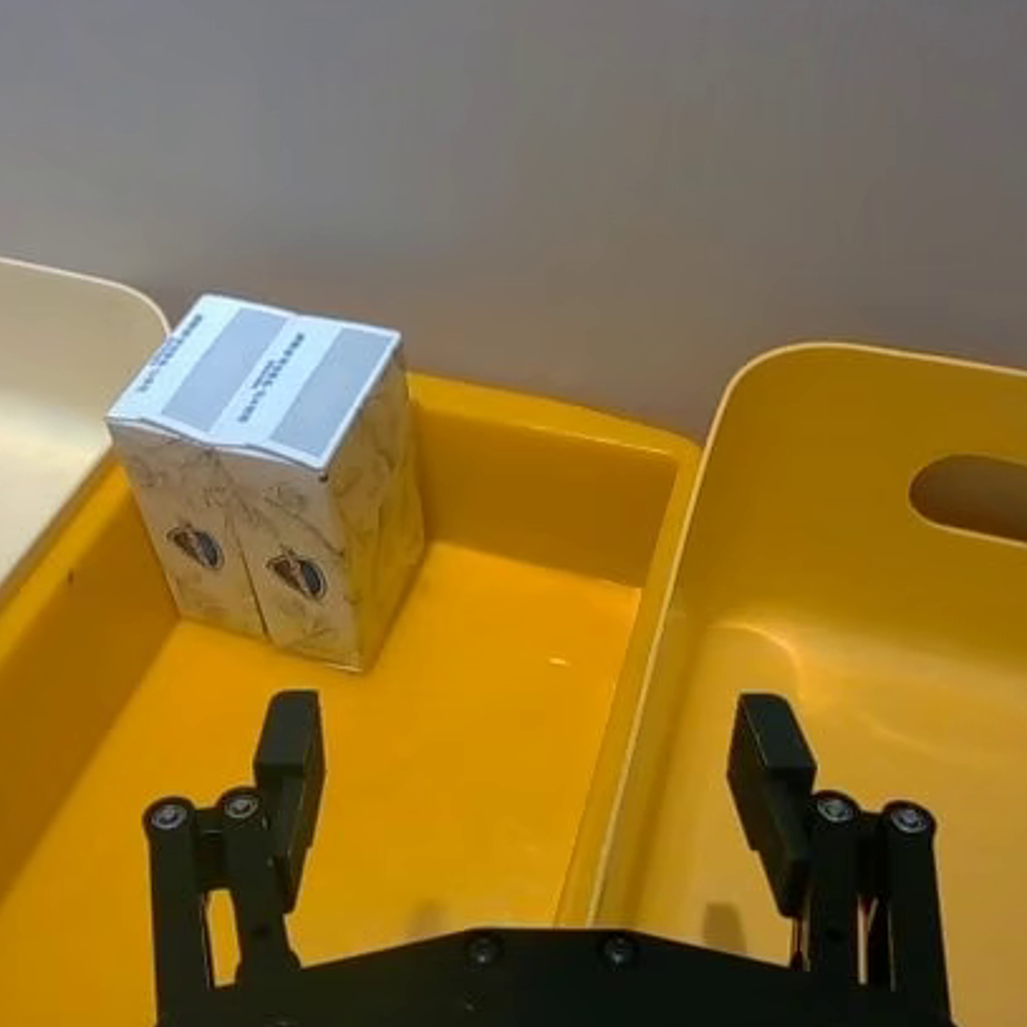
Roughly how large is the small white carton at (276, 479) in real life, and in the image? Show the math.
Real size: about 10.1 cm
Edge pixels: (118, 448), (419, 508)
Apparent size = sqrt((419 - 118)^2 + (508 - 448)^2) = 307 px
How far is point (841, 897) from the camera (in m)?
0.134
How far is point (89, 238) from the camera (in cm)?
35.4
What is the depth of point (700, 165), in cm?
25.8
